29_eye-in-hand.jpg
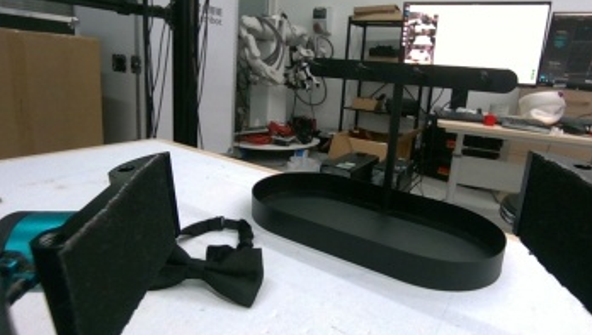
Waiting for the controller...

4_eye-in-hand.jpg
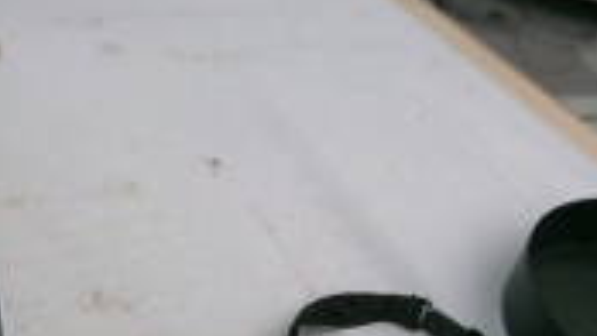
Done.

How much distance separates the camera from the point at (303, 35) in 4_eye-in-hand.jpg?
approx. 1.8 feet
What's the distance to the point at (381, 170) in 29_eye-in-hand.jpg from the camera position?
approx. 6.1 feet
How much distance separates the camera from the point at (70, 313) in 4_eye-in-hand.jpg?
approx. 0.9 feet
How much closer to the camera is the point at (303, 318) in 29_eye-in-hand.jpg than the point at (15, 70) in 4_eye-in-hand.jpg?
0.4 feet
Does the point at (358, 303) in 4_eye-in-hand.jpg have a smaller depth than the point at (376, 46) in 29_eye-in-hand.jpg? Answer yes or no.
yes
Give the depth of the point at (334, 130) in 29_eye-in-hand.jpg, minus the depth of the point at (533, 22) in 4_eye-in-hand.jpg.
3.0 feet
